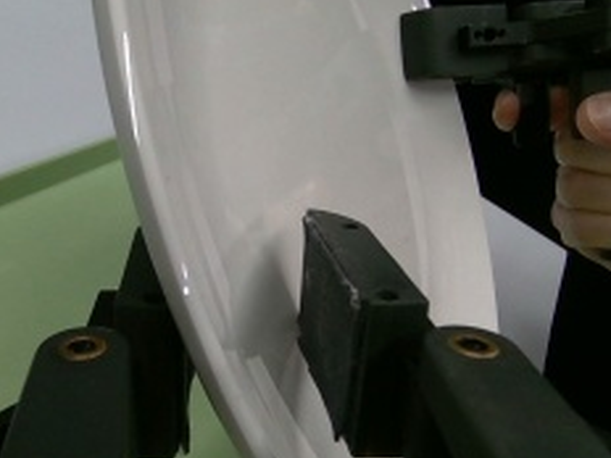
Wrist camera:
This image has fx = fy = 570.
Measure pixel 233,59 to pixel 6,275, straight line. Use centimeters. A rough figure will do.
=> Estimated: 15 cm.
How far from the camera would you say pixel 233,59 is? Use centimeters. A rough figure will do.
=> About 12 cm from the camera.
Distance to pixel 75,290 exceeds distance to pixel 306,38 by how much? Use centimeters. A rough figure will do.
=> That's about 6 cm.
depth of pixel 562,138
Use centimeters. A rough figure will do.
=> The depth is 27 cm.
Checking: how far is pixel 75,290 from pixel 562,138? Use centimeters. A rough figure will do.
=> My estimate is 22 cm.
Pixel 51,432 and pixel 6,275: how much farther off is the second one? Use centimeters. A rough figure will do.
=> Pixel 6,275 sits 16 cm further back.
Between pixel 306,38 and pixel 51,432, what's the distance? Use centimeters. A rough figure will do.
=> Roughly 14 cm in a straight line.
